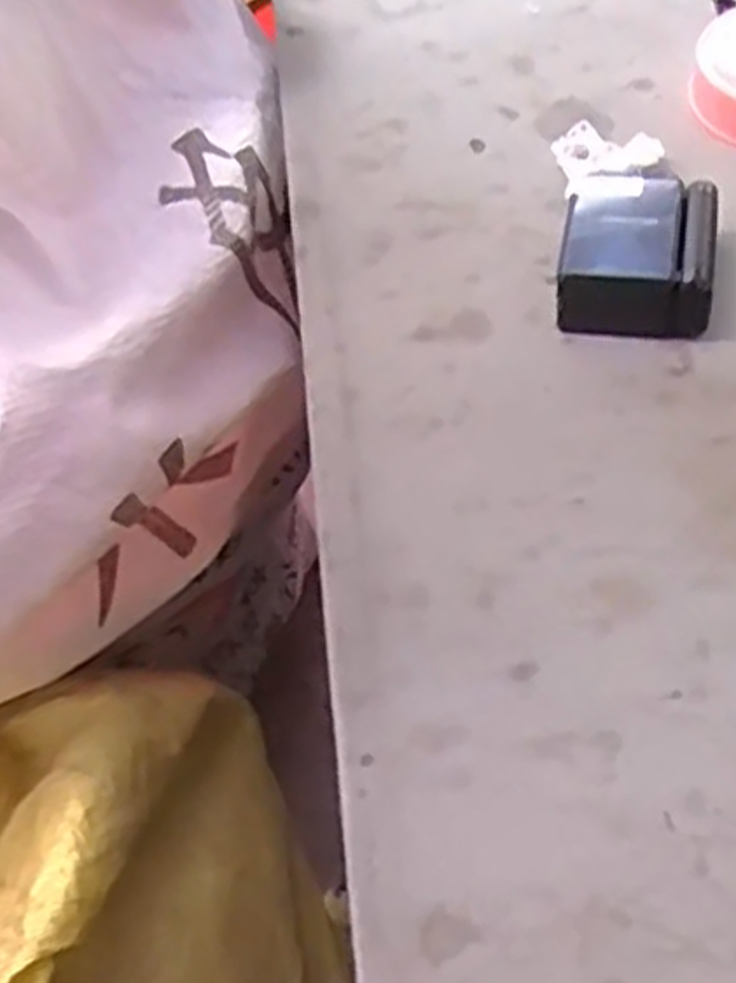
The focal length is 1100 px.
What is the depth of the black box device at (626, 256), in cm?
41.6
